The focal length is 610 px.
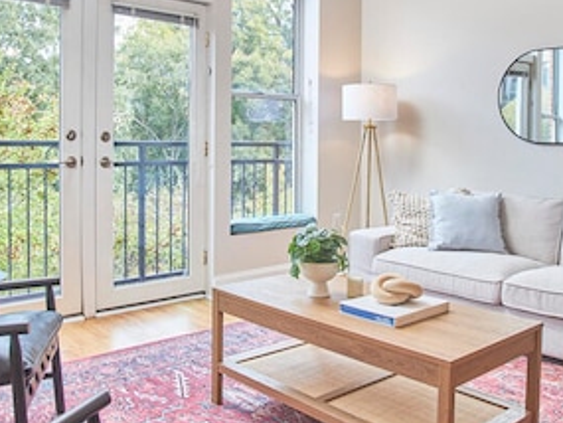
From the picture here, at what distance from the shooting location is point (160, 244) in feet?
13.8

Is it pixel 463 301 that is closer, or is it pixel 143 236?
pixel 463 301

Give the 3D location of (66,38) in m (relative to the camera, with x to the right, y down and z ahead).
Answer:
(-1.27, -1.03, 3.59)

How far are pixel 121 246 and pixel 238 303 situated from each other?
1.67m

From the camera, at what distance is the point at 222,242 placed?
4.38m

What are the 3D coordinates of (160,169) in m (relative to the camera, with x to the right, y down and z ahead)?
(-0.80, -0.30, 4.13)

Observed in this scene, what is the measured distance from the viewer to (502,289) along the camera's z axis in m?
3.13

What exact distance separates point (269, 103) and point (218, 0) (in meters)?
0.89

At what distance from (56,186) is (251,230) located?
142cm

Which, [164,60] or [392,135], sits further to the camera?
[392,135]

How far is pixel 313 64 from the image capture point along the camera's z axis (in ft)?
15.8

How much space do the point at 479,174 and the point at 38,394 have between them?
3066 mm

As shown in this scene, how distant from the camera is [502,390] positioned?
2.76 meters

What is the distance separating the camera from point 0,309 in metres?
3.56

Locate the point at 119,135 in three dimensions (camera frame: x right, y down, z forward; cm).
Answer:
(-102, -49, 390)

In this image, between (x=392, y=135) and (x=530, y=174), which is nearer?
(x=530, y=174)

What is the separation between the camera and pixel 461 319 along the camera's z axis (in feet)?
7.35

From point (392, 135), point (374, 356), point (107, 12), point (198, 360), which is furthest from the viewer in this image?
point (392, 135)

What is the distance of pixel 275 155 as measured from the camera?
4.78 meters

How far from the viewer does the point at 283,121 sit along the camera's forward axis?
4.80 meters

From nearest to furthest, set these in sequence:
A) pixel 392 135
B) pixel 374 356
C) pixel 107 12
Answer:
1. pixel 374 356
2. pixel 107 12
3. pixel 392 135

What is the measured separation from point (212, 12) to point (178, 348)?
2.24 metres

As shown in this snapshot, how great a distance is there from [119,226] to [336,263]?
195cm
